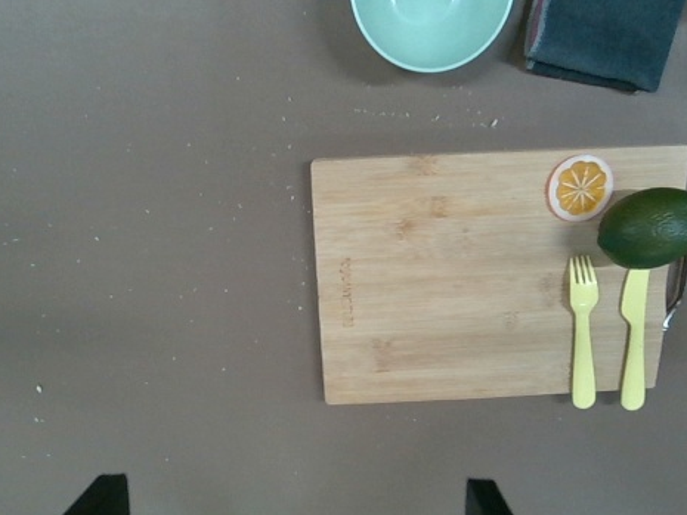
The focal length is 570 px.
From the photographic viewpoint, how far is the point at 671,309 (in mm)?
542

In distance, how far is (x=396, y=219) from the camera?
1.665 feet

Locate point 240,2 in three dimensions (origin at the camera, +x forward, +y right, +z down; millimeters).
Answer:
(471, -84, -207)

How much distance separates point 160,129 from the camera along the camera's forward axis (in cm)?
49.7

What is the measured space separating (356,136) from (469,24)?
0.125 m

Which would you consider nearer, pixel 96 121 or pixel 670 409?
pixel 96 121

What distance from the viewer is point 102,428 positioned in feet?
1.897

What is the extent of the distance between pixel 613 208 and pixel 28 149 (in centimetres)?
50.4

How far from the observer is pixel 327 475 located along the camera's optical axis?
0.598m

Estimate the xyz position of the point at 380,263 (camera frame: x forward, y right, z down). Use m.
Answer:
(0.518, 0.033, 0.006)

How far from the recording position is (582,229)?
1.679 ft

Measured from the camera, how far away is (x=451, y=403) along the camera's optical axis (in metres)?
0.575

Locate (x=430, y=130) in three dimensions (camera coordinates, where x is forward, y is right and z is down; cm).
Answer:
(50.1, 7.5, -11.0)

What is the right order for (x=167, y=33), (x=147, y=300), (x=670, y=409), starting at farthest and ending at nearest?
1. (x=670, y=409)
2. (x=147, y=300)
3. (x=167, y=33)

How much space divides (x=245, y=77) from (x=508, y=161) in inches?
9.24

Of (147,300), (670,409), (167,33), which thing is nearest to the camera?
(167,33)

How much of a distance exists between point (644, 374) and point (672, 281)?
0.096 meters

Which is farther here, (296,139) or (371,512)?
(371,512)

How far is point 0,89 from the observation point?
1.595ft

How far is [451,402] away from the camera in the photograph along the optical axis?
1.883 ft

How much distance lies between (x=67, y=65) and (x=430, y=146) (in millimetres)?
315

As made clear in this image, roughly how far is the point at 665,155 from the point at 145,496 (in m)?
0.612
